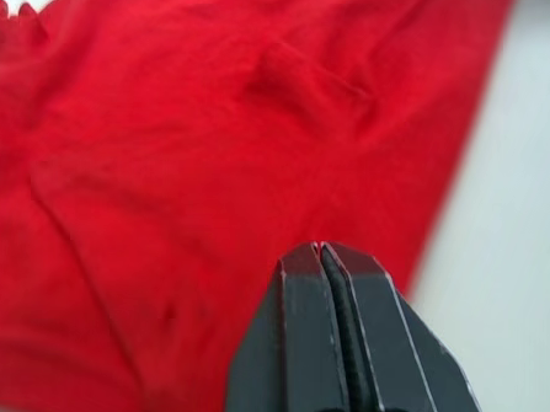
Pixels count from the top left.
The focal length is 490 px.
Input: Would point [254, 4] be more than 8 inches from the camera in this shot? (Y/N)
Output: Y
Input: Less than 20 inches from the camera: is that where point [74, 80] is? (Y/N)
Output: Y
Input: Let me know the depth of point [100, 74].
Output: about 9.9 inches
